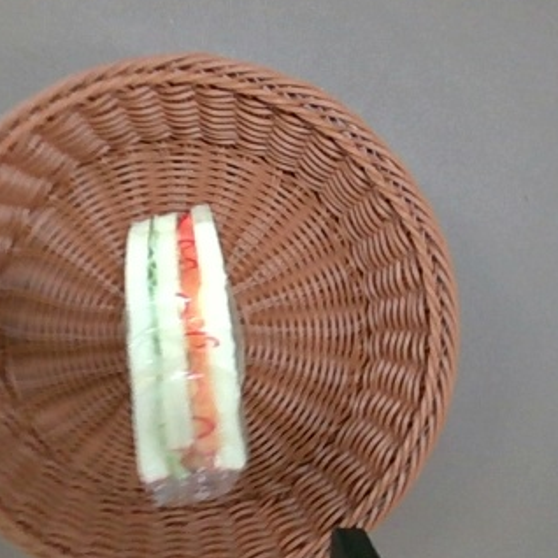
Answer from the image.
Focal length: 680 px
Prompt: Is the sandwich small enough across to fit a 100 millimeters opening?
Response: Yes

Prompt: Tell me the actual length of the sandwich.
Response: About 141 millimeters

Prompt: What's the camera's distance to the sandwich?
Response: About 311 millimeters

